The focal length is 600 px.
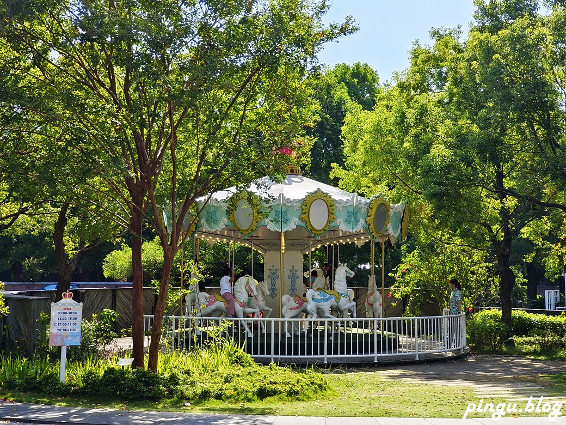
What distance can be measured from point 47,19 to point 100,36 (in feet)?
6.70

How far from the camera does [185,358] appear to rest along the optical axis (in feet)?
38.5

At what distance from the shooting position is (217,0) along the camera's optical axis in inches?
399

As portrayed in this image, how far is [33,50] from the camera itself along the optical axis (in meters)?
10.4

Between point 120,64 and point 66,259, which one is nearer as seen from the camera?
point 120,64

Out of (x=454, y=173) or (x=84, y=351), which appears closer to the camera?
(x=84, y=351)

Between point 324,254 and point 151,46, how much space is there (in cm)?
2093

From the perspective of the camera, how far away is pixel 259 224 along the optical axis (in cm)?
1465

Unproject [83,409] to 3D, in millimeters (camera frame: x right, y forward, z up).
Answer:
(-2898, 8734, -2859)

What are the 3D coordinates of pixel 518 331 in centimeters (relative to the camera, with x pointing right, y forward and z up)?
(809, 2066, -409)

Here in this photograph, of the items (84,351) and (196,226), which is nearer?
(84,351)

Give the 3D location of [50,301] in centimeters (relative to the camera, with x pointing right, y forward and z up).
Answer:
(-497, 1284, -189)

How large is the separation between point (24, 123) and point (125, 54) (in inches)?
107

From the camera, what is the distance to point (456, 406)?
8984 mm

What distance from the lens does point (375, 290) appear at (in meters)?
17.3

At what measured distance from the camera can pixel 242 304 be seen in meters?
15.9

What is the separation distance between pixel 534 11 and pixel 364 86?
25.3m

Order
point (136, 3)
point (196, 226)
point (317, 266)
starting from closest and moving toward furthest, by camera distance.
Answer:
point (136, 3) → point (196, 226) → point (317, 266)

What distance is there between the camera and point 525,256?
2792cm

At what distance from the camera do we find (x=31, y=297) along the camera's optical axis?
12.4 metres

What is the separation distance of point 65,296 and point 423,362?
28.7 ft

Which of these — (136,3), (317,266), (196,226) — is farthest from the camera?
(317,266)

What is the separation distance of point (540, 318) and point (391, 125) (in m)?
8.53
